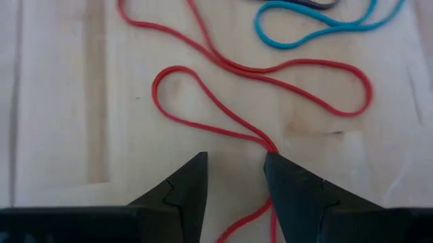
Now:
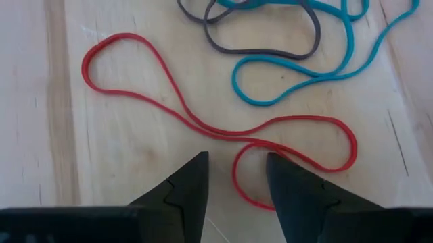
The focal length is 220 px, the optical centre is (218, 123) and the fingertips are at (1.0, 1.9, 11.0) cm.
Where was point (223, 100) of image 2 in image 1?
[245, 41]
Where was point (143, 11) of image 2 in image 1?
out of view
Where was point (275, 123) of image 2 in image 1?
[292, 64]
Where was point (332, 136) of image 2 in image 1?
[348, 83]
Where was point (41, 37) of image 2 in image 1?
out of view
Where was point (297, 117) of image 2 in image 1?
[313, 61]
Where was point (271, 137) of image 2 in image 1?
[287, 77]
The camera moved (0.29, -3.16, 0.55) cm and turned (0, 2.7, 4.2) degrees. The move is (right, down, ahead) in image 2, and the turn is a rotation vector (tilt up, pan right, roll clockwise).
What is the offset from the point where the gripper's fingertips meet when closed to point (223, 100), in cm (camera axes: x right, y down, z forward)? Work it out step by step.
Same point in image 1: (245, 41)
Lens distortion: small
Corrected for the turn = (245, 41) rotated by (0, -2.7, -4.2) degrees = (228, 40)
Shift in y = 40 − 100 = -60 px
Pixels from centre = 40 − 123 = -83 px
Depth = (focal length × move down − pixels from centre × move ahead) / shift = (220 × (-3.16) − (-83) × 0.55) / (-60) = (-695.2 − (-45.65)) / (-60) = -649.55 / (-60) = 10.8 cm
Right of the camera = (x − centre x) × depth / focal length = (223 − 218) × 10.8 / 220 = 0.2 cm
Down from the camera = (y − centre y) × depth / focal length = (100 − 123) × 10.8 / 220 = -1.1 cm
From the fingertips = (right, down, depth) − fingertips = (0.2, -1.1, 10.8) − (1.0, 1.9, 11.0) = (-0.8, -3.0, -0.2) cm
Between the fingers? no
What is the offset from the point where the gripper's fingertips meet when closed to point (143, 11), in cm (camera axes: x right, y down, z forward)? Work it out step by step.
Same point in image 1: out of view, so can't triangulate
Depth ≈ 11.0 cm
Right of the camera = (x − centre x) × depth / focal length = (143 − 218) × 11.0 / 220 = -3.8 cm
Down from the camera = (y − centre y) × depth / focal length = (11 − 123) × 11.0 / 220 = -5.6 cm
From the fingertips = (right, down, depth) − fingertips = (-3.8, -5.6, 11.0) − (1.0, 1.9, 11.0) = (-4.8, -7.5, 0.0) cm
Between the fingers? no
